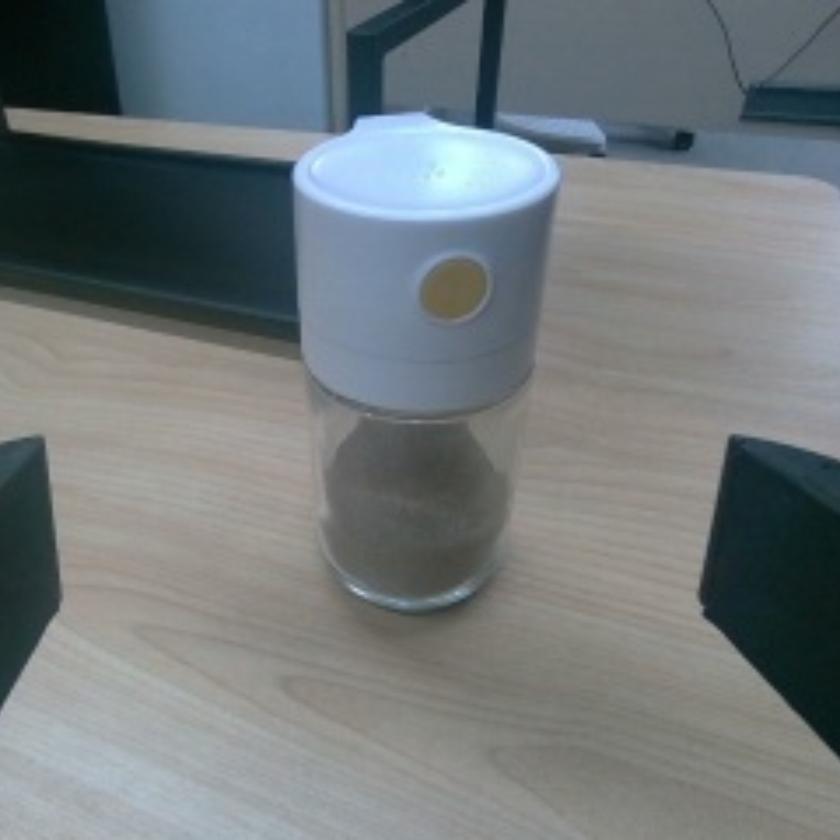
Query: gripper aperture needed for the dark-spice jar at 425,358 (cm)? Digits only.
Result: 6.2
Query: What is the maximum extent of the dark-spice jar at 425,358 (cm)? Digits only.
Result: 15.3
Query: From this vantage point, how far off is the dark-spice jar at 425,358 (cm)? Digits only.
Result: 19.3
